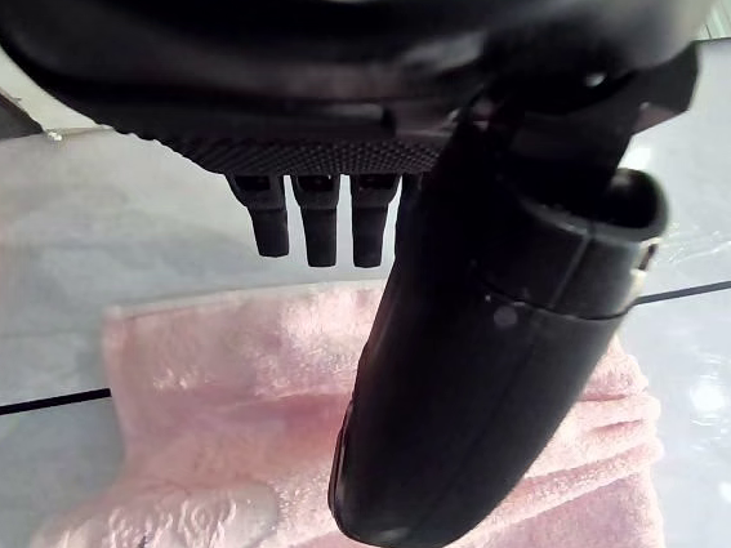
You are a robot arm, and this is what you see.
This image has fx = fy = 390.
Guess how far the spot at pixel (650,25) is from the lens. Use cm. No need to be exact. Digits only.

4

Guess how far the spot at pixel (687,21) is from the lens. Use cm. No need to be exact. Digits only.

4

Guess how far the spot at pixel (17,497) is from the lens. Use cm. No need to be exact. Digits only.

26

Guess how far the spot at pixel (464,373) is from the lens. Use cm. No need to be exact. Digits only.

5

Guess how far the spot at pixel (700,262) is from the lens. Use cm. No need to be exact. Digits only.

28

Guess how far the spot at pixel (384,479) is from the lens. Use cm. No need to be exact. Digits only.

6

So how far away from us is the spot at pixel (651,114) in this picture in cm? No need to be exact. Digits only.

5

